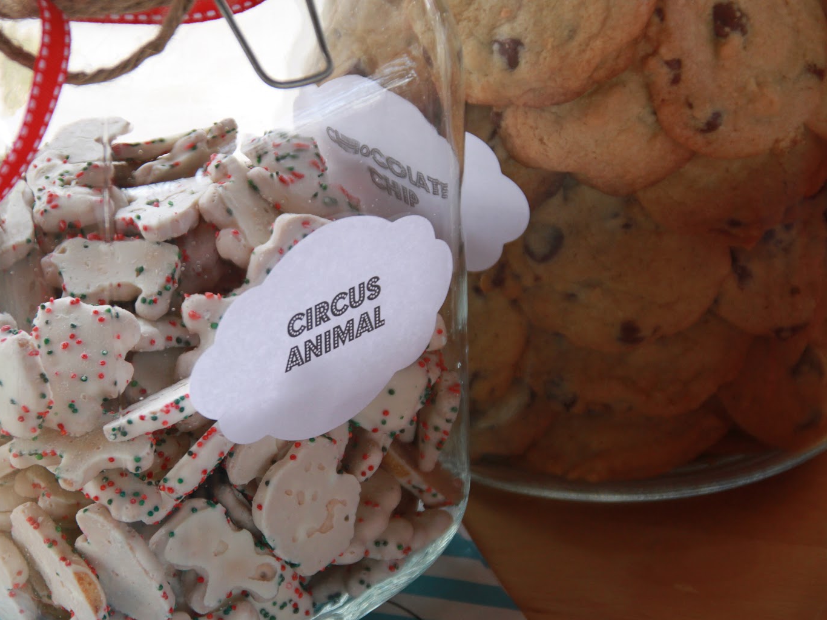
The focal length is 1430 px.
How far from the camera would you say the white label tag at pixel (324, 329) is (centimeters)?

36.8

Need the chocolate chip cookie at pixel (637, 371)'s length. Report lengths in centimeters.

7.3

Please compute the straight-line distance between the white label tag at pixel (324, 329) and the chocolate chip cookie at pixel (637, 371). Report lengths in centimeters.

15.1

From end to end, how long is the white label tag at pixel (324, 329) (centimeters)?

7.4

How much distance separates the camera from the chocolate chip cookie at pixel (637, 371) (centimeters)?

47.7

